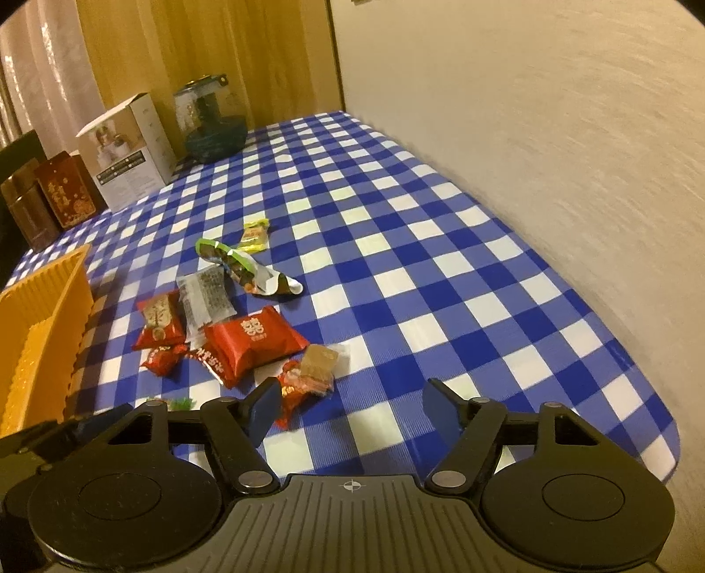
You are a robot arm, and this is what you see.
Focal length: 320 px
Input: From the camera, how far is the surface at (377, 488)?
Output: approximately 56 millimetres
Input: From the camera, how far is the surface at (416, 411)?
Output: approximately 193 millimetres
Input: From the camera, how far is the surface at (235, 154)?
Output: approximately 551 millimetres
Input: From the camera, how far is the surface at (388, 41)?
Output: approximately 363 millimetres
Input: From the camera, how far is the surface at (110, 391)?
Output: approximately 229 millimetres
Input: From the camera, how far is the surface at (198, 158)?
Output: approximately 543 millimetres
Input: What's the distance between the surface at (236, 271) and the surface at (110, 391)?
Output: approximately 163 millimetres
